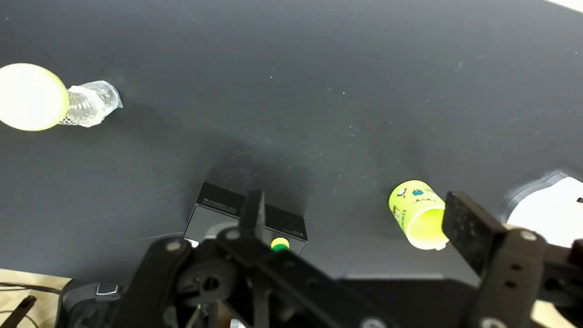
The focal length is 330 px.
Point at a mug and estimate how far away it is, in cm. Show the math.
Position in the image: (416, 214)
Edge pixels: (403, 182), (442, 249)
Size in pixels = sqrt((442 - 403)^2 + (249 - 182)^2) = 78 px
True size ≈ 13.2 cm
Depth = focal length * true size / size in pixels = 330 * 13.2 / 78 = 55.8 cm
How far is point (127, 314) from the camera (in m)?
0.081
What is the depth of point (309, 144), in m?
0.581
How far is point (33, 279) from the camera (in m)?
1.560
